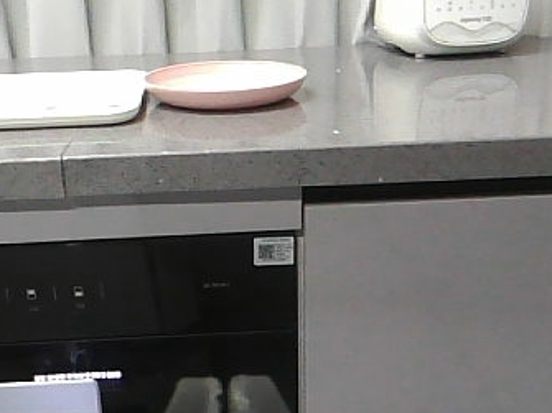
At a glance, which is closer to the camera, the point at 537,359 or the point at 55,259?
the point at 55,259

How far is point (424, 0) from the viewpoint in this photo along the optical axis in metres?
1.16

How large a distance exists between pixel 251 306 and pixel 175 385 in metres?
0.12

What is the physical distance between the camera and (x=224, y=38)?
1362 millimetres

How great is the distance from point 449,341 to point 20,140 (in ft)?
1.59

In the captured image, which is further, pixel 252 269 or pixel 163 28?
pixel 163 28

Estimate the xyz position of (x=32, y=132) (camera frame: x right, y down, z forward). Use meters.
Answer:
(-0.254, -0.077, 0.842)

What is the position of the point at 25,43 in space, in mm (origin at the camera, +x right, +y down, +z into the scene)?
(-415, -271, 1347)

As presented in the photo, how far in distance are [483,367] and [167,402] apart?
336 mm

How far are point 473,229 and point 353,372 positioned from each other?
0.20 meters

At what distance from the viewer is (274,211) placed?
2.618 feet

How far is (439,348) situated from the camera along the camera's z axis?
33.83 inches

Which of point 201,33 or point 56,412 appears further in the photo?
point 201,33

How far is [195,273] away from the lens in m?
0.81

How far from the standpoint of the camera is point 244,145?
77.7 centimetres

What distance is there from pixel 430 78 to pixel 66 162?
0.52 meters

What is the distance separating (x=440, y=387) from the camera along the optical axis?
876mm

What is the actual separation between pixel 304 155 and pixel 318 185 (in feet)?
0.11

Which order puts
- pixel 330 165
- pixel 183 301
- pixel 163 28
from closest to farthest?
1. pixel 330 165
2. pixel 183 301
3. pixel 163 28

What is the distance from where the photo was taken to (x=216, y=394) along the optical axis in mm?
109

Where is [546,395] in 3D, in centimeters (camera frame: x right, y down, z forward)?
(28.7, 20.3, 88.8)

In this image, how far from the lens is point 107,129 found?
33.42 inches

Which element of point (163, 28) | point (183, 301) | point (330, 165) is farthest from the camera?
point (163, 28)
